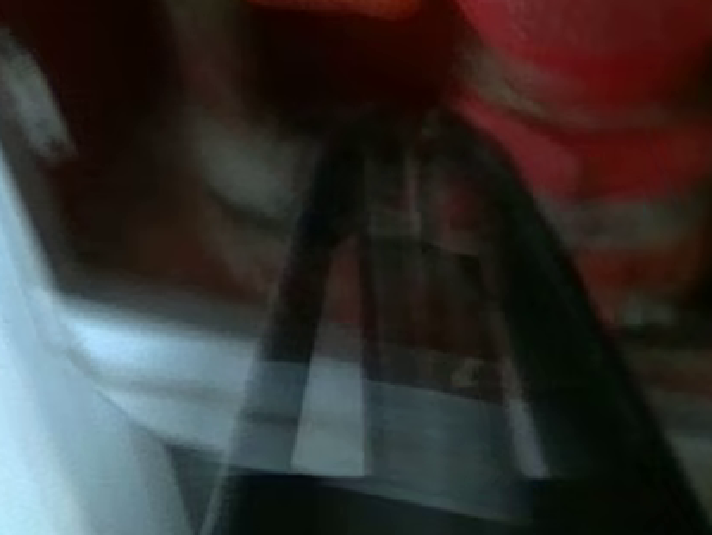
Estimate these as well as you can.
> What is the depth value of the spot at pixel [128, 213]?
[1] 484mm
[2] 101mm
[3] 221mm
1
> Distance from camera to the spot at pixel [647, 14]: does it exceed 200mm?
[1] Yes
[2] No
1
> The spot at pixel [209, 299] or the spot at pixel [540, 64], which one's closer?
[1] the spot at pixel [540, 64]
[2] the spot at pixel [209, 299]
1
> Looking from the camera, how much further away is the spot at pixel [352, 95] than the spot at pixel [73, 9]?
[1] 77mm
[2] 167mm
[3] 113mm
1
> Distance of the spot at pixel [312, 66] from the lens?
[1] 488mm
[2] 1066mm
1
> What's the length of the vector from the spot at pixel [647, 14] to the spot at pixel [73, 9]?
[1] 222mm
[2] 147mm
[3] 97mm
1
